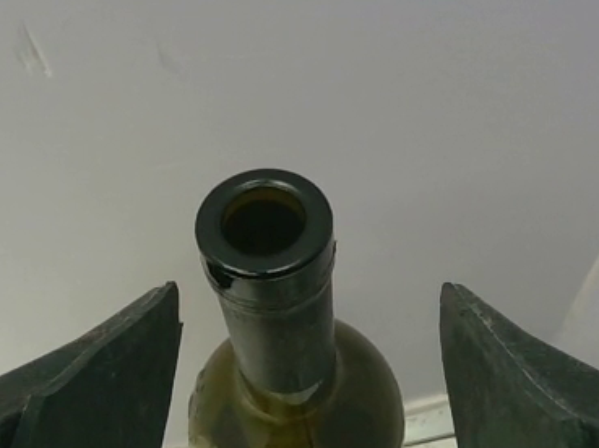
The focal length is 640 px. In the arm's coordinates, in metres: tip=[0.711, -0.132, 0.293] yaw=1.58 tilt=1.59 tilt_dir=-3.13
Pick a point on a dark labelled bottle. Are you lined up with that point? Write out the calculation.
Dark labelled bottle: pixel (297, 408)
Where the gripper would land if lowered straight down: (308, 300)
Gap right in the image ≈ -0.005 m
Gap up in the image ≈ -0.004 m
Image right, in the arm's axes = (cos(yaw), sin(yaw)) = (cos(1.58), sin(1.58)) = (-0.009, 1.000)
Image up, in the arm's axes = (-sin(yaw), cos(yaw)) = (-1.000, -0.009)
Move = gap right × image right + gap up × image up = -0.005 × (-0.009, 1.000) + (-0.004) × (-1.000, -0.009) = (0.004, -0.005) m
New position = tip + move = (0.711, -0.132) + (0.004, -0.005) = (0.715, -0.137) m
Length of the move = √(0.004² + (-0.005)²) = 0.006 m
Lined up (within 0.02 m)? 0.006 < 0.02, so yes
